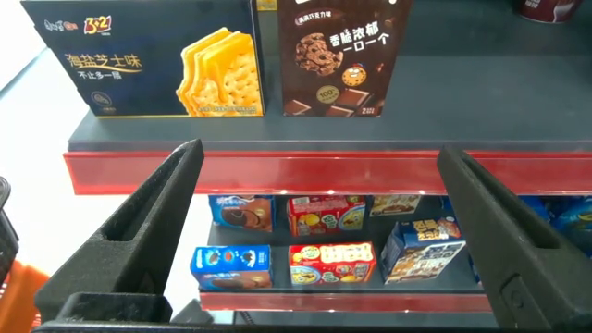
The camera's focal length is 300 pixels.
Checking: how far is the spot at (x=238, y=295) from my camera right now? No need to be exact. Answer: 58 cm
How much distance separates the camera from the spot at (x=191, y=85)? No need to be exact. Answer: 27 cm
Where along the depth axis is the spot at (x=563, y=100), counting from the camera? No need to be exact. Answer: 30 cm
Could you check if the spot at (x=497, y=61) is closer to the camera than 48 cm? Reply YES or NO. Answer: YES
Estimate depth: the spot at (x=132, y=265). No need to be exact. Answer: 7 cm
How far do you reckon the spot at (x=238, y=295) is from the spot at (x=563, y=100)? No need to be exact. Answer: 56 cm
